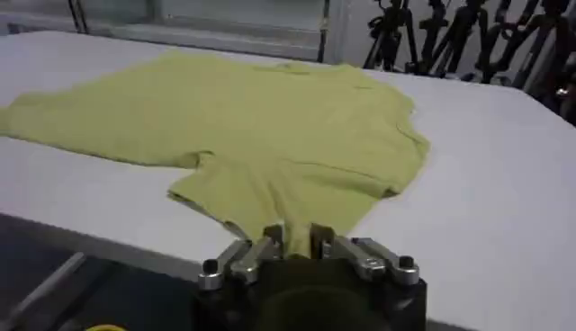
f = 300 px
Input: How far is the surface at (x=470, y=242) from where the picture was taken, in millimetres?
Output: 233mm.
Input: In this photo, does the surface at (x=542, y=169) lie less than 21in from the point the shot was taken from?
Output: Yep.
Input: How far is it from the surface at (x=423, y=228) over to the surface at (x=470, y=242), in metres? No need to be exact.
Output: 0.04m.
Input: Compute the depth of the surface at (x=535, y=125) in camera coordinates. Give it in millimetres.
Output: 409mm.
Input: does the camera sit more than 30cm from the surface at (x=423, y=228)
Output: Nope.
